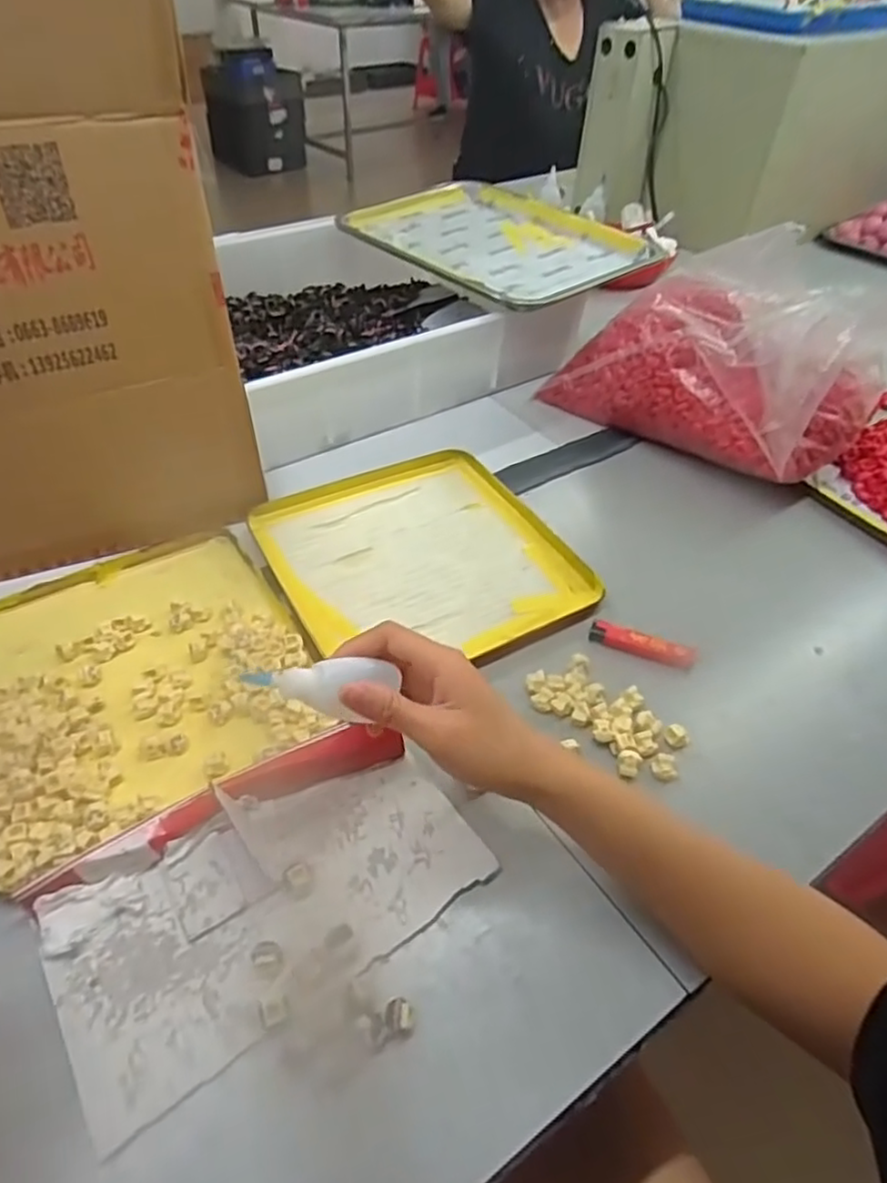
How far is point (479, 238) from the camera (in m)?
0.827
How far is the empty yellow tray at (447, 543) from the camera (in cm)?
60.1
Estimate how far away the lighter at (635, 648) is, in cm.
53.1
